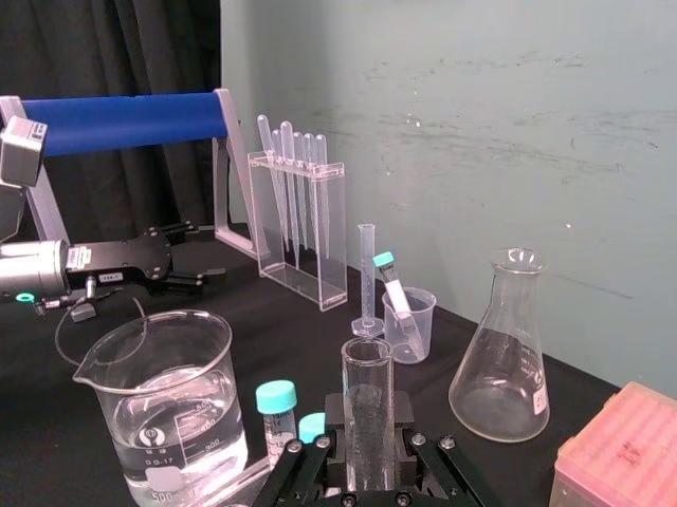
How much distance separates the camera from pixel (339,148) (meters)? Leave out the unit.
1.038
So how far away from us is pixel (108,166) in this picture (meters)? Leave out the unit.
1.043
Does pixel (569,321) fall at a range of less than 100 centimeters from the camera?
yes
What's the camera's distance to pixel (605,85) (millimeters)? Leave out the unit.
556
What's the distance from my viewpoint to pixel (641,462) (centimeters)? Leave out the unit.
26.1
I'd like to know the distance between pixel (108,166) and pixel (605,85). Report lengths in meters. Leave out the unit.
1.063
